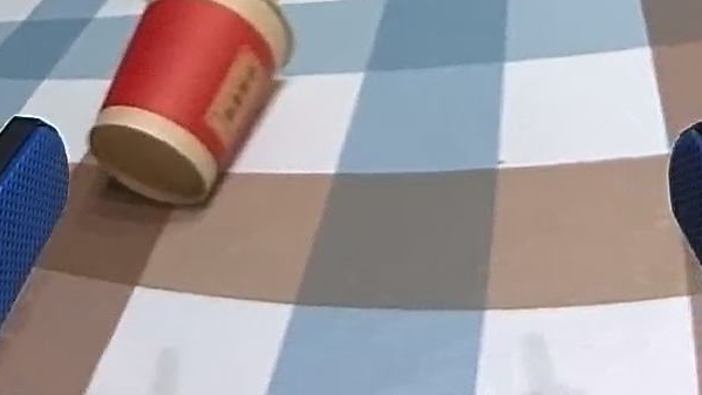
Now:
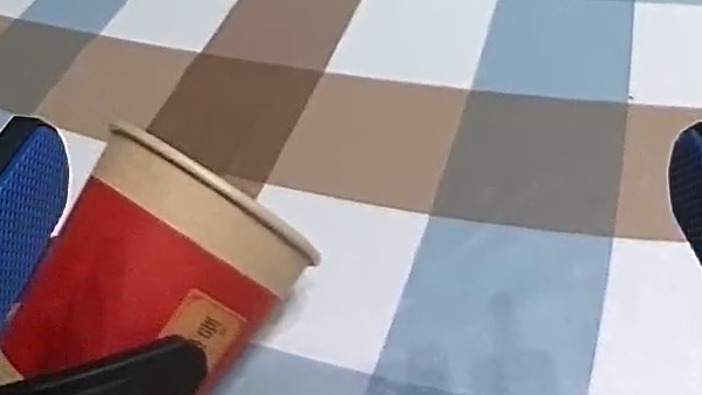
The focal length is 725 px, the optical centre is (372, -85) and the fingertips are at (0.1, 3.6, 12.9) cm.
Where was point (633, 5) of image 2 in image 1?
[504, 65]
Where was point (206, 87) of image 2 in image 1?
[82, 195]
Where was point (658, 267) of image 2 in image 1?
[534, 336]
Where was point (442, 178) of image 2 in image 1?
[306, 266]
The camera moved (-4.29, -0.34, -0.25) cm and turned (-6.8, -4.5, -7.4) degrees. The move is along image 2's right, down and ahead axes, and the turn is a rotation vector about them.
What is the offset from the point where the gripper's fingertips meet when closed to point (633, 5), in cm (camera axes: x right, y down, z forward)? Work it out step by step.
In image 1: (504, 65)
Lens distortion: too large to triangulate
Depth by eye ≈ 31.1 cm
Right of the camera ≈ 11.8 cm
Down from the camera ≈ 4.1 cm
From the fingertips = (right, down, depth) - fingertips = (11.8, 4.1, 31.1) - (0.1, 3.6, 12.9) = (11.7, 0.5, 18.2) cm
Between the fingers? no
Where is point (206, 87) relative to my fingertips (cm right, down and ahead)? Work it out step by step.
In image 1: (82, 195)
Lens distortion: too large to triangulate
Depth by eye ≈ 30.8 cm
Right of the camera ≈ -7.3 cm
Down from the camera ≈ 7.6 cm
From the fingertips = (right, down, depth) - fingertips = (-7.3, 7.6, 30.8) - (0.1, 3.6, 12.9) = (-7.4, 4.0, 17.9) cm
Between the fingers? no
